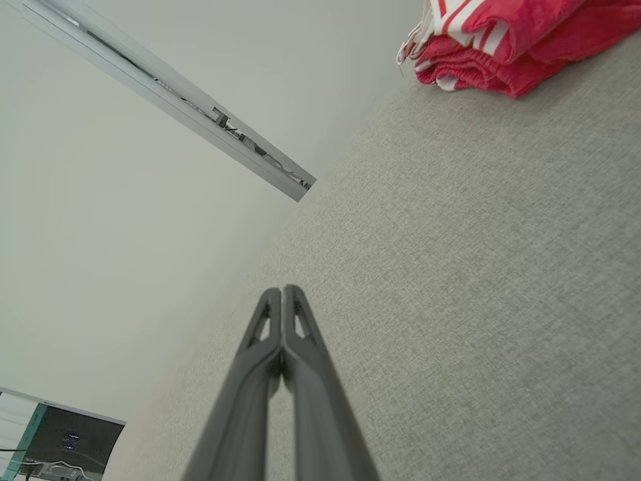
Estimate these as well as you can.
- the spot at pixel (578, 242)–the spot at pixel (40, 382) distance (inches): 48
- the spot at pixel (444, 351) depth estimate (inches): 7
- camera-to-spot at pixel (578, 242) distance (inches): 6
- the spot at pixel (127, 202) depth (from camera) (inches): 26
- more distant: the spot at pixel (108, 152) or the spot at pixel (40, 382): spot at pixel (40, 382)
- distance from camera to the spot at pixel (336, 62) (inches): 24
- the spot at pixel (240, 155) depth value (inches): 26
